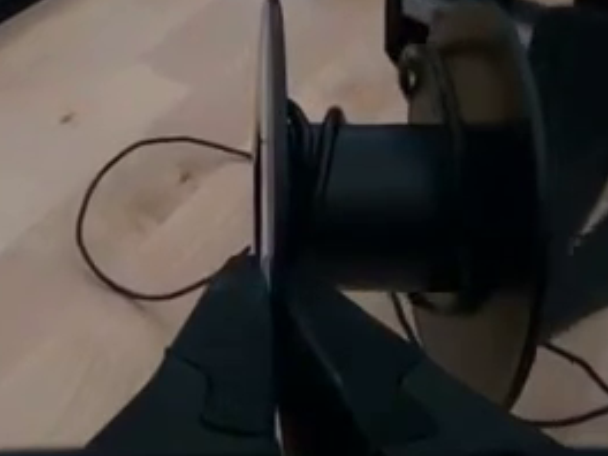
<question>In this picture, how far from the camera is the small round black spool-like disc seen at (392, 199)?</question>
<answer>approx. 14.0 cm</answer>
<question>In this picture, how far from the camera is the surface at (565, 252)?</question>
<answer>approx. 17.1 cm</answer>
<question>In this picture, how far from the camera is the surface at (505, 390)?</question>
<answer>approx. 13.0 cm</answer>
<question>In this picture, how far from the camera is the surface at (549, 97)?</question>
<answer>approx. 19.4 cm</answer>
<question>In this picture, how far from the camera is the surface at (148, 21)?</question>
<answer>approx. 41.9 cm</answer>
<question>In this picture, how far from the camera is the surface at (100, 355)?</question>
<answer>approx. 26.8 cm</answer>
